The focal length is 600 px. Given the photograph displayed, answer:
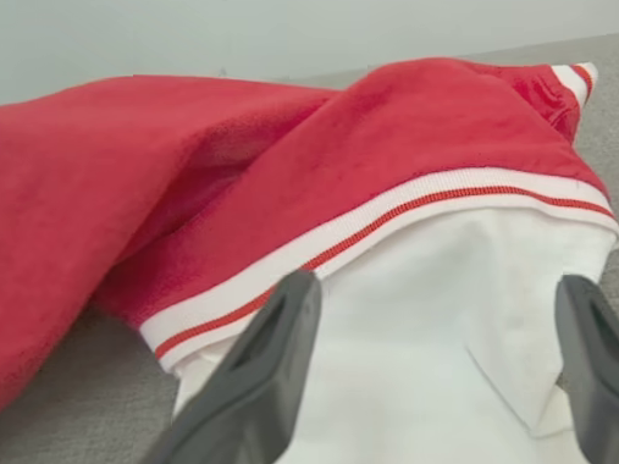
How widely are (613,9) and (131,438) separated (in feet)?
2.027

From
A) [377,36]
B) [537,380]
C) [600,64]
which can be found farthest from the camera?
[377,36]

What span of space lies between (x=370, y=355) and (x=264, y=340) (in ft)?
0.326

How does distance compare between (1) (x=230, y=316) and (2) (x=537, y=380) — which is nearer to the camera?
(2) (x=537, y=380)

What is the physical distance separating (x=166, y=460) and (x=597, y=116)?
0.276 m

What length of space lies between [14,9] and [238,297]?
576 millimetres

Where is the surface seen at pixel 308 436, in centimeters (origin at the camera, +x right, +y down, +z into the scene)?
(0.0, 5.9, 18.0)

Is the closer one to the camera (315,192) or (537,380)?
(537,380)

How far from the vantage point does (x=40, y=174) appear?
191mm

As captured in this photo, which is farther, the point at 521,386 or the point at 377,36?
the point at 377,36

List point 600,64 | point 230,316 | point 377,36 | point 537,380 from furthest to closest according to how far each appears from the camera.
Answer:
point 377,36 → point 600,64 → point 230,316 → point 537,380

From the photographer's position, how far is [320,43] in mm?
642

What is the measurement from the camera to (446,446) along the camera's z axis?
0.558 ft

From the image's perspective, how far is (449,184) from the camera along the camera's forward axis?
170mm

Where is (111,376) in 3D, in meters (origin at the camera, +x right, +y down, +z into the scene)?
(-0.065, 0.049, 0.223)

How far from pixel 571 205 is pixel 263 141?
0.336ft

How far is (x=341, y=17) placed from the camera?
62.1 centimetres

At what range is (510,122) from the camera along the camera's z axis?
0.178m

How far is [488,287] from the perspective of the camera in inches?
6.68

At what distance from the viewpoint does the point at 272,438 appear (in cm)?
8.9

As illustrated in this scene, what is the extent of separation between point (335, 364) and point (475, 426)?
46 millimetres

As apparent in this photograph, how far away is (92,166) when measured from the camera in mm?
188

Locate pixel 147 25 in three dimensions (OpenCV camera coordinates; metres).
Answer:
(-0.163, -0.211, 0.646)
